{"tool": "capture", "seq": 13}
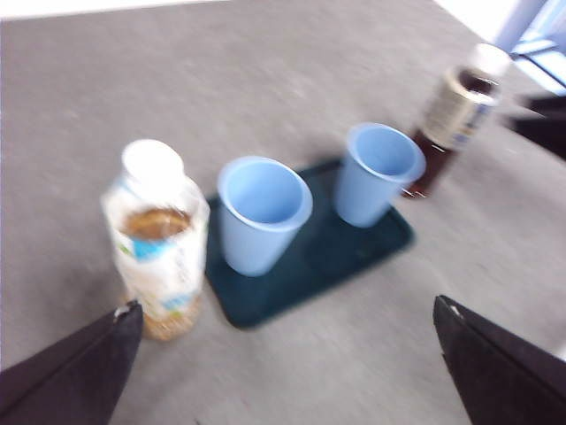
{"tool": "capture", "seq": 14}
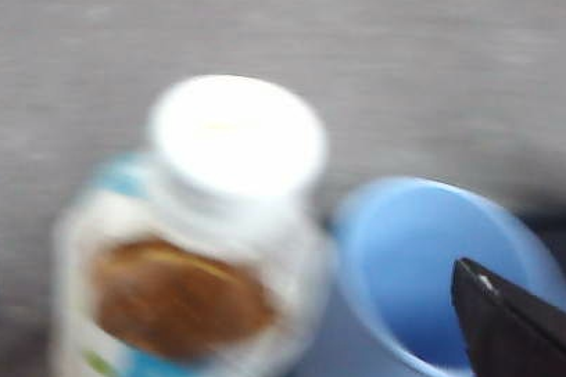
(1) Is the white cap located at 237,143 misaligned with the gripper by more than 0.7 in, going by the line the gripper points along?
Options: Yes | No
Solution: Yes
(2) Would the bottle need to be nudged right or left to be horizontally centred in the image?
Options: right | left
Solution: right
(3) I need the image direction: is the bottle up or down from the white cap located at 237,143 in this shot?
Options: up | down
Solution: down
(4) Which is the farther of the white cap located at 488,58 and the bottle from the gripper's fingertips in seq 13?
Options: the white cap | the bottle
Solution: the white cap
